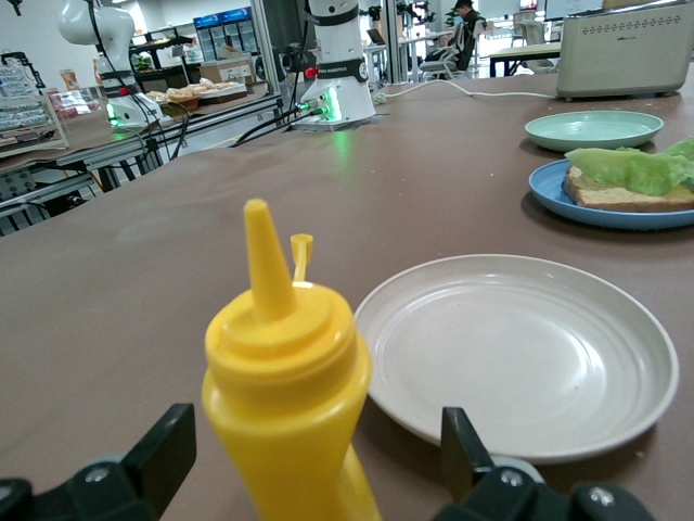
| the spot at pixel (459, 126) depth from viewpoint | 903 mm. |
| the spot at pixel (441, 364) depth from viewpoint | 284 mm. |
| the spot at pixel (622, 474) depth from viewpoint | 207 mm. |
